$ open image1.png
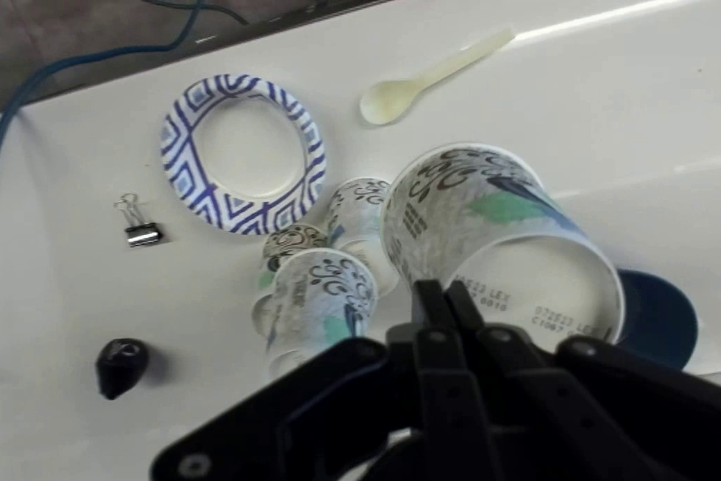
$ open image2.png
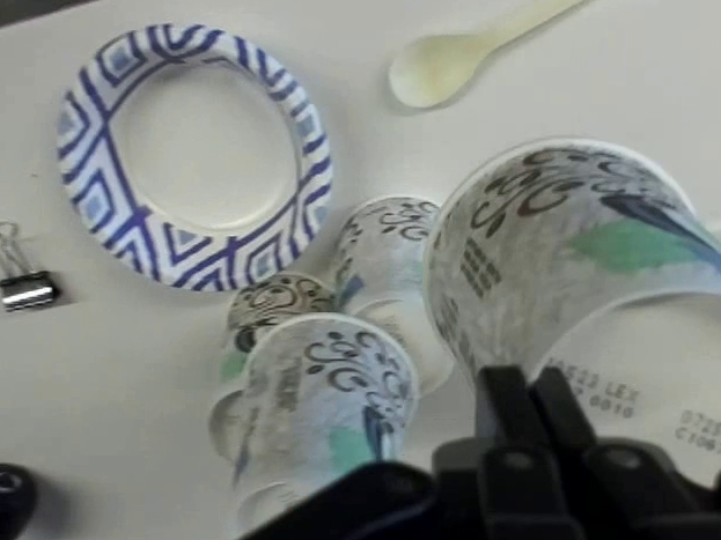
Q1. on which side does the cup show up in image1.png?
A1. right

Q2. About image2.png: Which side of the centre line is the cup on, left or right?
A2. right

